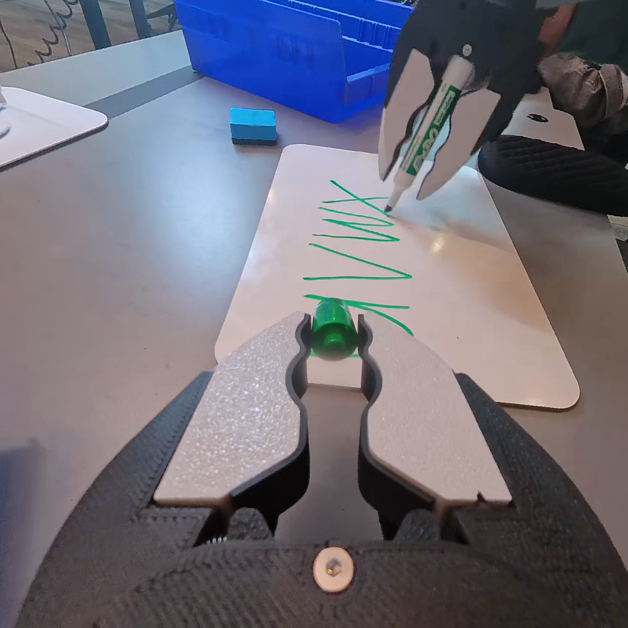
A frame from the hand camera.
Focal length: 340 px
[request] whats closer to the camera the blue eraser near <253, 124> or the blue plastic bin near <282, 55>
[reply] the blue eraser
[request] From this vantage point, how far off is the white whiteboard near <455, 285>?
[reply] 26.1 centimetres
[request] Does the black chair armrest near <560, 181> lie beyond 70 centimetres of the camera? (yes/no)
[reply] no
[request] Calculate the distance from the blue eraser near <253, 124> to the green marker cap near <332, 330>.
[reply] 34.9 centimetres
